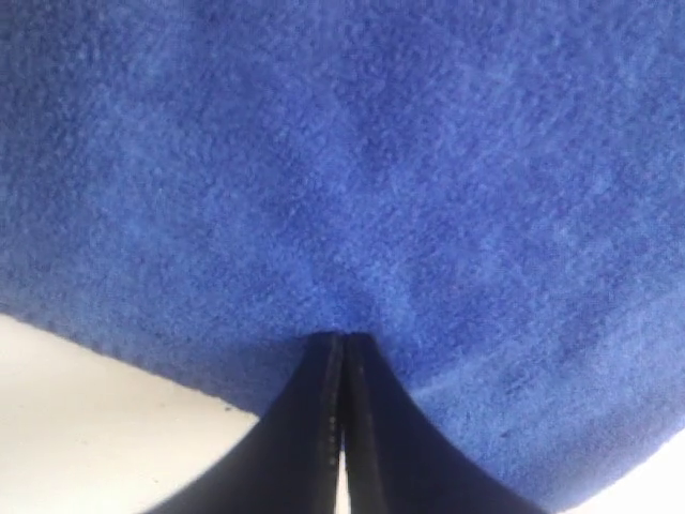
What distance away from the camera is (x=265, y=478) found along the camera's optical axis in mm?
65

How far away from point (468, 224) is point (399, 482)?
6.1cm

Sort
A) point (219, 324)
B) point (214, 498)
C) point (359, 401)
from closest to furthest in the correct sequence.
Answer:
point (214, 498) → point (359, 401) → point (219, 324)

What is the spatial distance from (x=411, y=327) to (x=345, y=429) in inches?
1.20

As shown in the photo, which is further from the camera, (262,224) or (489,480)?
(262,224)

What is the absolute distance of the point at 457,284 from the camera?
118 mm

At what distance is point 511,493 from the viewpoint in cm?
6.4

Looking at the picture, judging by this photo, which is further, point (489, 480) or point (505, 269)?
point (505, 269)

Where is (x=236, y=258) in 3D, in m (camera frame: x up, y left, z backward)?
(-0.005, 0.022, -0.109)

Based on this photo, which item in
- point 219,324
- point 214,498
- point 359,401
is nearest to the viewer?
point 214,498

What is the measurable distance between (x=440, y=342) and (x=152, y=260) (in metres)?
0.066

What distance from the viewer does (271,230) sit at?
107 millimetres

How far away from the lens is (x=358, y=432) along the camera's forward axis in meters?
0.082

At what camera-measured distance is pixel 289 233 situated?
108 mm

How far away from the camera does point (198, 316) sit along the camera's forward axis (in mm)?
112

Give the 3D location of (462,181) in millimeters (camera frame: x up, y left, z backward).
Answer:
(11, -25, -109)

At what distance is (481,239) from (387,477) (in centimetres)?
6.2

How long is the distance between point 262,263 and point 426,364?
46 mm

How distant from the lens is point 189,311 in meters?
0.112

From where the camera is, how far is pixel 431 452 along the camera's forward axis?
7.3 cm

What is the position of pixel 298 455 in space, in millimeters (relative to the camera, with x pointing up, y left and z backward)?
(-30, 6, -71)

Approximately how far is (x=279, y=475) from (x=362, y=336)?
0.050 metres

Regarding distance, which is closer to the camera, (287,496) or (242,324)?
(287,496)
